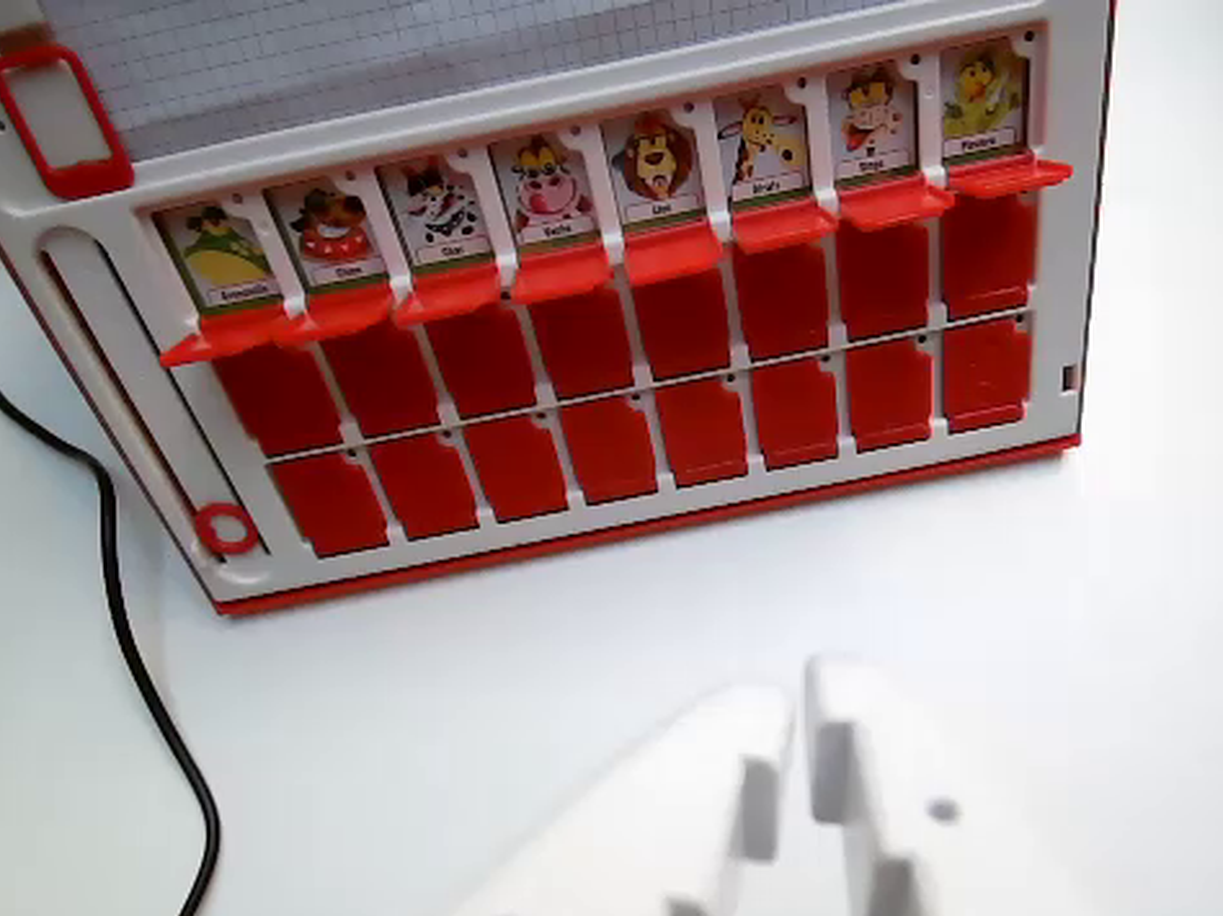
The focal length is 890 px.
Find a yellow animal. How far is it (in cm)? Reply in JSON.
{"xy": [992, 78], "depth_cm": 24.7}
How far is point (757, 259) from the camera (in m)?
0.262
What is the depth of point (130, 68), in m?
0.221
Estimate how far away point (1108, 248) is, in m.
0.333
